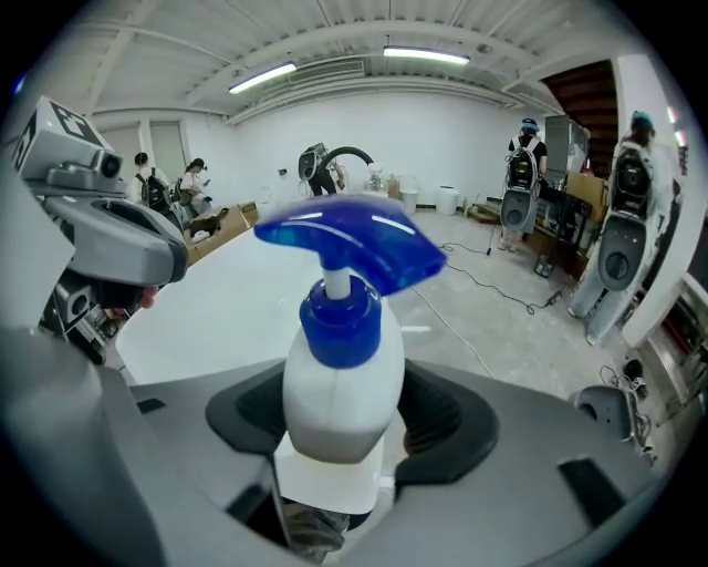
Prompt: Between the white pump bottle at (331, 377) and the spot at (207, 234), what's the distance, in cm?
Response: 186.3 cm

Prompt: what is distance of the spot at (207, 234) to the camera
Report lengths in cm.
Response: 125.5 cm

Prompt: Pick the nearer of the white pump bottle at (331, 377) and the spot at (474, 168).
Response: The white pump bottle at (331, 377)

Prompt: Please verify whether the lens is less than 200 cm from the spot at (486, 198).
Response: No

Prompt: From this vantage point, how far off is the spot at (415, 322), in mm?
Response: 940 mm

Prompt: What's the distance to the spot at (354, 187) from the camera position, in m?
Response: 3.189 m

